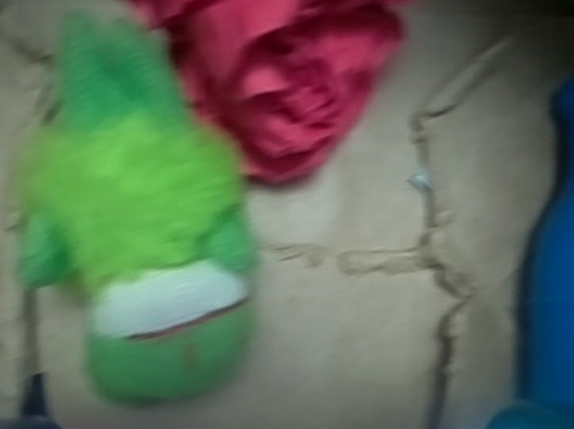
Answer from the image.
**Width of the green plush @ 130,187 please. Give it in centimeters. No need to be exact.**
I'd estimate 4 centimeters.

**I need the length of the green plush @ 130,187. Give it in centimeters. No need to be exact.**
About 7 centimeters.

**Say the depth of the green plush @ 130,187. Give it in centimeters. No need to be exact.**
10 centimeters from the camera.

